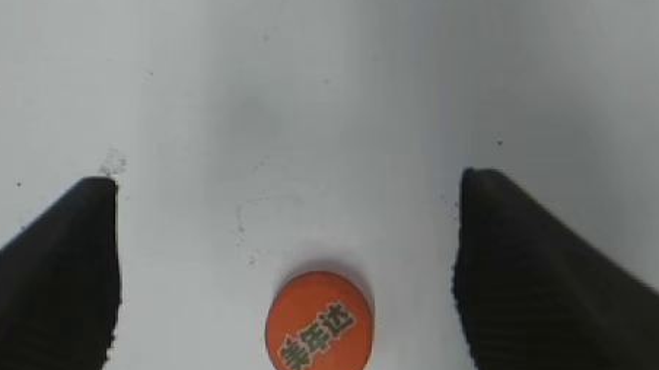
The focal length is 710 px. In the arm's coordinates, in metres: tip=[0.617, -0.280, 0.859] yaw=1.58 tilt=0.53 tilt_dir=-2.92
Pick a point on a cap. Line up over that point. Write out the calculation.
Cap: pixel (321, 328)
Spot straight below the gripper: (317, 199)
Offset right in the picture: about 0.002 m
Offset up in the picture: about -0.029 m
Picture right, in the arm's axes = (cos(yaw), sin(yaw)) = (cos(1.58), sin(1.58)) = (-0.009, 1.000)
Picture up, in the arm's axes = (-sin(yaw), cos(yaw)) = (-1.000, -0.009)
Move = offset right * picture right + offset up * picture up = 0.002 * (-0.009, 1.000) + (-0.029) * (-1.000, -0.009) = (0.029, 0.002) m
New position = tip + move = (0.617, -0.280) + (0.029, 0.002) = (0.646, -0.278) m
Length of the move = sqrt(0.029^2 + 0.002^2) = 0.029 m
Lined up to begin with (within 0.02 m)? 0.029 >= 0.02, so no
